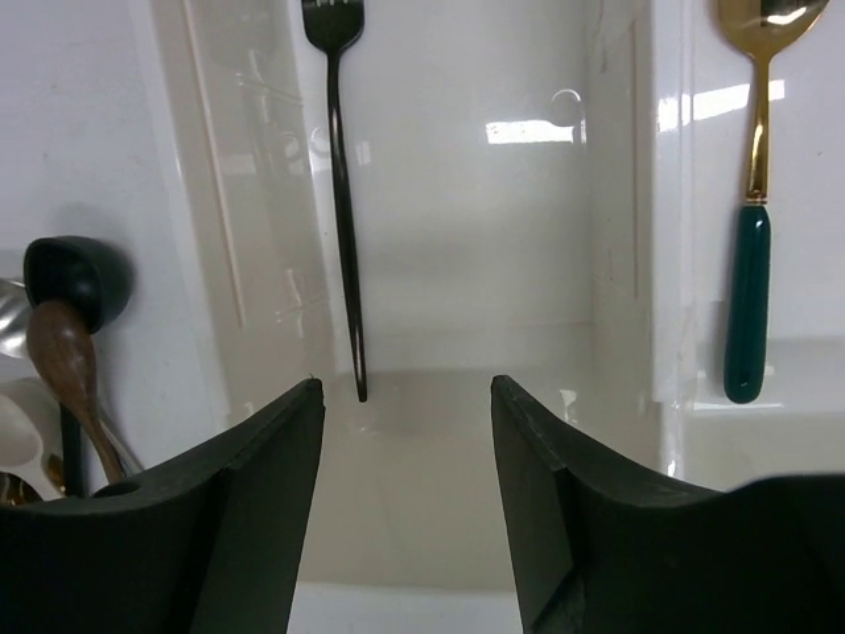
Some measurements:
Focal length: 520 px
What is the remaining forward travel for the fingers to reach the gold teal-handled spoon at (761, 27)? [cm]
11.3

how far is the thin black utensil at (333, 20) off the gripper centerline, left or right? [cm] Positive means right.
-3.2

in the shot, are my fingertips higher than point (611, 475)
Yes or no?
yes

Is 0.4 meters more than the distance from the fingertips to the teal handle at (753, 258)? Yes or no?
yes

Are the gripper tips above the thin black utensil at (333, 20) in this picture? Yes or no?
no

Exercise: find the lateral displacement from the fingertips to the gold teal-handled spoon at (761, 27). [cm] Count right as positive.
+12.3

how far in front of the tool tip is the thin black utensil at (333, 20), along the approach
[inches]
6.0

